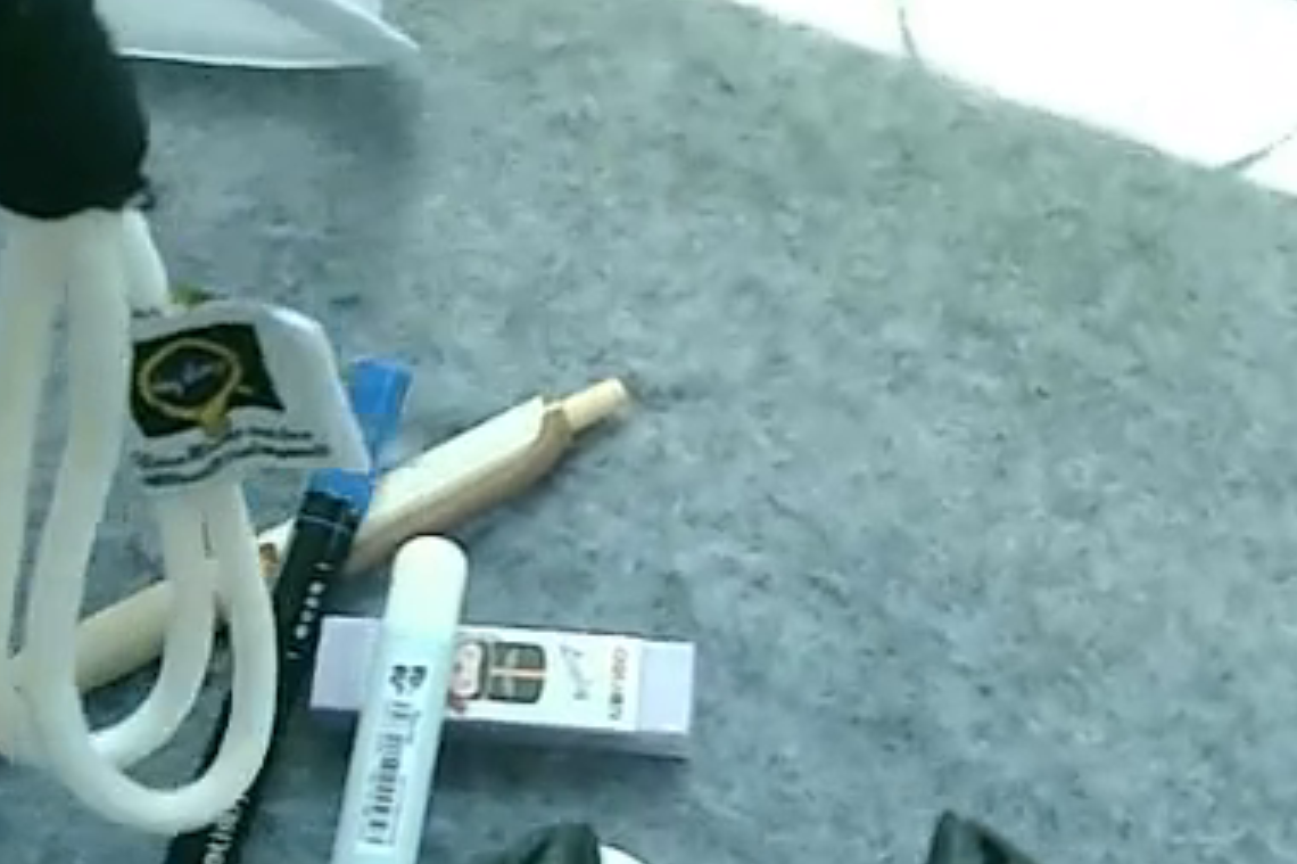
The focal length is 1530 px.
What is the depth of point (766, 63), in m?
0.309
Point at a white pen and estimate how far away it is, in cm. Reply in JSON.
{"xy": [407, 698], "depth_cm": 23.0}
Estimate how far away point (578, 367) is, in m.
0.281
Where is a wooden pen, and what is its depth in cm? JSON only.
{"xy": [482, 466], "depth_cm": 26.3}
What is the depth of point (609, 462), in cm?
27.3
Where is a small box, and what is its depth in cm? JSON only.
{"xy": [558, 688], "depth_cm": 24.2}
